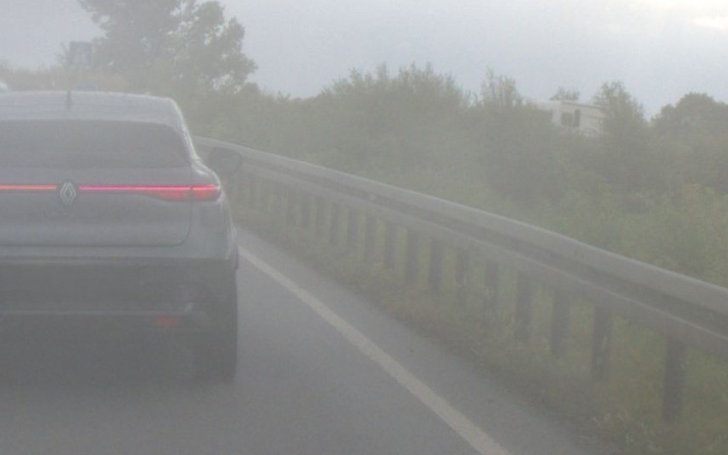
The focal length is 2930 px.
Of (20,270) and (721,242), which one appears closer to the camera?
(20,270)

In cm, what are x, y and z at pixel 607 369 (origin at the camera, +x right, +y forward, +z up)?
(138, 1682, -80)

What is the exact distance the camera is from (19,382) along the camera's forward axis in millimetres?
13706

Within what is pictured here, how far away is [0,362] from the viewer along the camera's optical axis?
13.7 m

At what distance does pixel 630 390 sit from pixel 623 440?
217 centimetres

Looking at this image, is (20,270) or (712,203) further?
(712,203)

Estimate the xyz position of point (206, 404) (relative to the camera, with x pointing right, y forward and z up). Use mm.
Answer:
(-737, 13806, -828)

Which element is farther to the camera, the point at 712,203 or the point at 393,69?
the point at 712,203

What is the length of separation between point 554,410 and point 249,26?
249cm

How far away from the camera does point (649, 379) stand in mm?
16099

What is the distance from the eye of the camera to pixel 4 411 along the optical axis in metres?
13.7

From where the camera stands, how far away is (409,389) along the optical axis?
49.8 feet

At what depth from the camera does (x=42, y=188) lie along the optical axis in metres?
13.8

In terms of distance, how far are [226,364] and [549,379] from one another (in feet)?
8.45

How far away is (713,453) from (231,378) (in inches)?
92.8

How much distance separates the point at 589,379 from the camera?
15.8 metres

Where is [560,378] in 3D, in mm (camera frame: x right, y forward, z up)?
(1049, 15797, -800)

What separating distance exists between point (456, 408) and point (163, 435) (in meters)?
1.55

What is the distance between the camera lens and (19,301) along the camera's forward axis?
13.7m

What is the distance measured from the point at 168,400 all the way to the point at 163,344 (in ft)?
0.88

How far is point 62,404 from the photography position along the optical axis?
45.1ft
